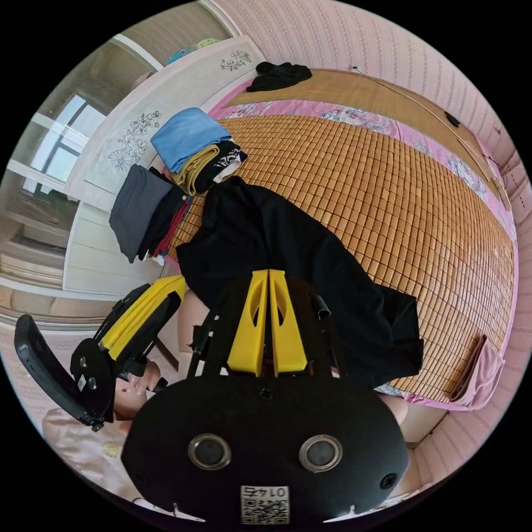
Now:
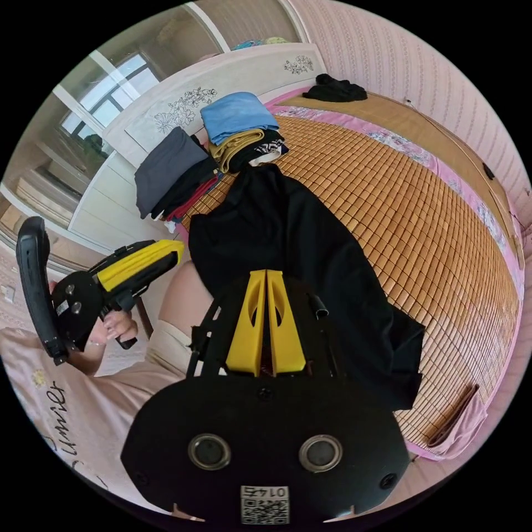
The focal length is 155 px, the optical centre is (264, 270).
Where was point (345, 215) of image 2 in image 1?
[317, 211]
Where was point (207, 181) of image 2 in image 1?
[179, 209]
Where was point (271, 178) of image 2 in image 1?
[239, 192]
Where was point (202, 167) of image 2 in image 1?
[170, 198]
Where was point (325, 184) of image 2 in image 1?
[291, 183]
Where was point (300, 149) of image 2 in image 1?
[258, 151]
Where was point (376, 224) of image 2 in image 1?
[349, 211]
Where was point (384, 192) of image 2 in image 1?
[349, 174]
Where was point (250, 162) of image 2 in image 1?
[214, 179]
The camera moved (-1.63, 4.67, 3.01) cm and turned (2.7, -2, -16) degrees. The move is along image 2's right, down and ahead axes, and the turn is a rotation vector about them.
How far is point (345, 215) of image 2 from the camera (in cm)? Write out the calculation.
In image 1: (317, 211)
Lens distortion: too large to triangulate
Estimated depth ~ 36.2 cm
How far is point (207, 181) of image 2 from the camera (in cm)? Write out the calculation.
In image 1: (179, 209)
Lens distortion: too large to triangulate
Estimated depth ~ 48.1 cm
